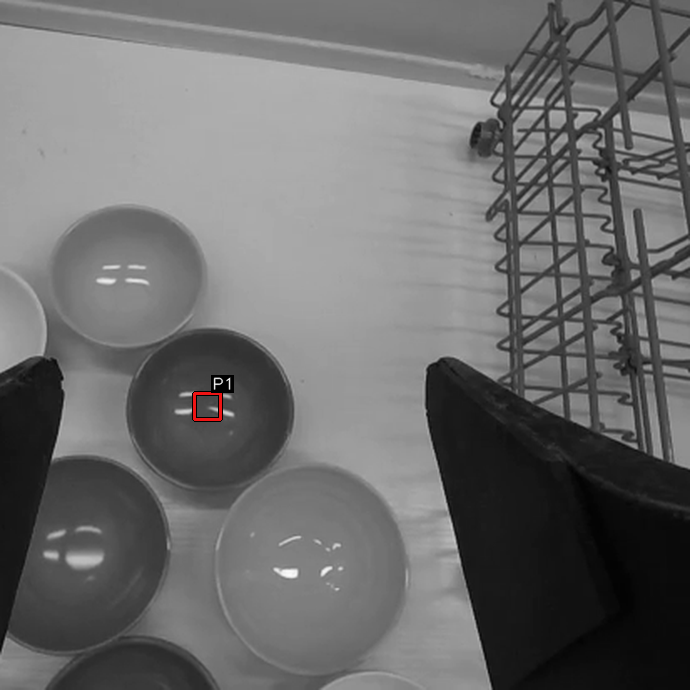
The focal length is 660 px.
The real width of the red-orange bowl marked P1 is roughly 10.9 centimetres.
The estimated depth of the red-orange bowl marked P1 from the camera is 45.9 centimetres.
